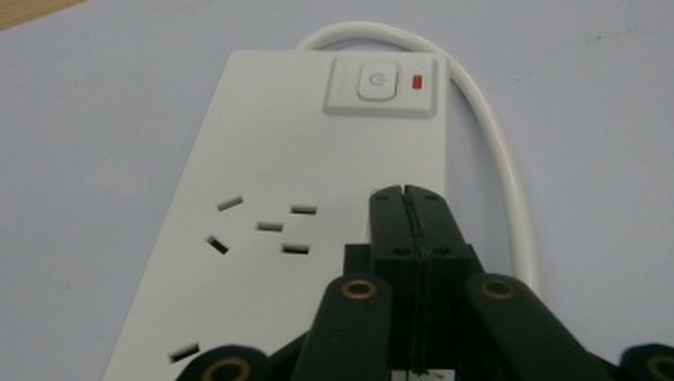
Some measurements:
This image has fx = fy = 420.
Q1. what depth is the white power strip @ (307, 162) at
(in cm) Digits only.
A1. 14

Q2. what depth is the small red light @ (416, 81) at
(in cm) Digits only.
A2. 15

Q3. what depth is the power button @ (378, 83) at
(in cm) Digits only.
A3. 15

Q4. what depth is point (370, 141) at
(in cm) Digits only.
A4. 14

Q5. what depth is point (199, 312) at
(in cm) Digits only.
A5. 11

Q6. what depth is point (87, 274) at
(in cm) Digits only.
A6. 15

